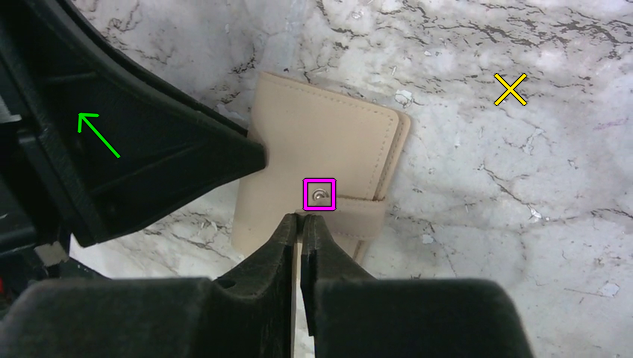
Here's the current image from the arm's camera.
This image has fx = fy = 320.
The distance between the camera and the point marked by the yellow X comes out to 14 centimetres.
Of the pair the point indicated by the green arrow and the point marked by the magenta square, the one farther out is the point marked by the magenta square.
